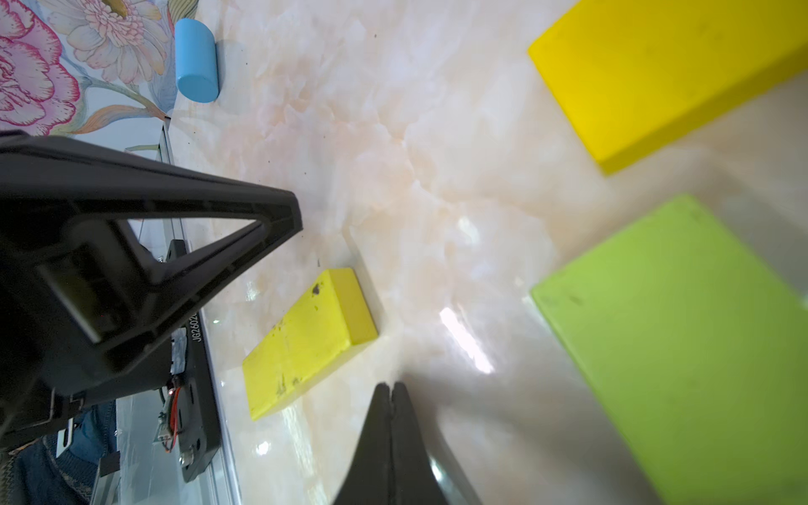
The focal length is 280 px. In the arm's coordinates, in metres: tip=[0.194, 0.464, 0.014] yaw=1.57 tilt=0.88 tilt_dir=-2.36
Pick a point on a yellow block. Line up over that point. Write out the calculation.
Yellow block: at (644, 67)
Spot straight below the gripper: (401, 403)
Offset right in the picture: about 0.068 m
Offset up in the picture: about 0.073 m
Picture right, in the arm's axes = (cos(yaw), sin(yaw)) = (cos(1.57), sin(1.57)) = (0.001, 1.000)
Picture up, in the arm's axes = (-sin(yaw), cos(yaw)) = (-1.000, 0.001)
Move = offset right * picture right + offset up * picture up = 0.068 * (0.001, 1.000) + 0.073 * (-1.000, 0.001) = (-0.073, 0.068) m
Target = tip + move = (0.194, 0.464) + (-0.073, 0.068) = (0.121, 0.532) m
Distance to move = sqrt((-0.073)^2 + 0.068^2) = 0.100 m
Lined up before the move (within 0.02 m)? 0.100 >= 0.02, so no
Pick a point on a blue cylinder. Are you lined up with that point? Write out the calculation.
Blue cylinder: at (195, 44)
Spot straight below the gripper: (401, 403)
Offset right in the picture: about -0.200 m
Offset up in the picture: about 0.216 m
Picture right, in the arm's axes = (cos(yaw), sin(yaw)) = (cos(1.57), sin(1.57)) = (0.001, 1.000)
Picture up, in the arm's axes = (-sin(yaw), cos(yaw)) = (-1.000, 0.001)
Move = offset right * picture right + offset up * picture up = -0.200 * (0.001, 1.000) + 0.216 * (-1.000, 0.001) = (-0.216, -0.200) m
Target = tip + move = (0.194, 0.464) + (-0.216, -0.200) = (-0.022, 0.264) m
Distance to move = sqrt((-0.216)^2 + (-0.200)^2) = 0.294 m
Lined up (within 0.02 m)? 0.294 >= 0.02, so no
